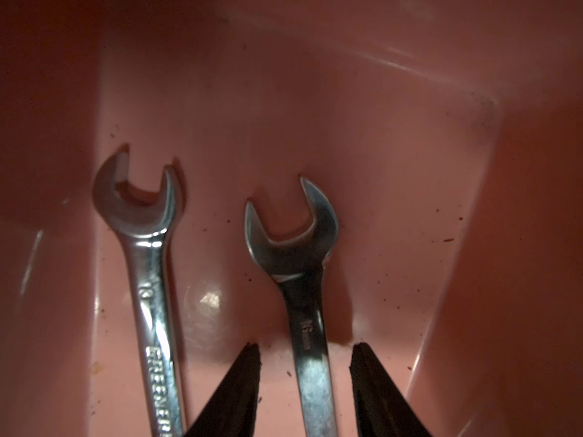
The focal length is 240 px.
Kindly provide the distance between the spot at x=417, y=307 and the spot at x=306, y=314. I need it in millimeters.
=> 48 millimeters
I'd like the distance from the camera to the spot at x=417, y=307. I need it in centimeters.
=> 10.2 centimeters
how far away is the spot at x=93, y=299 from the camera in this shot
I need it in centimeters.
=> 9.4 centimeters
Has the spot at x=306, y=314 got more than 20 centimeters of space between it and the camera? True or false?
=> false
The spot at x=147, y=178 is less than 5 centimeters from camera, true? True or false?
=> false
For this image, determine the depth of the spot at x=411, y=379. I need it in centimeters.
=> 11.0 centimeters
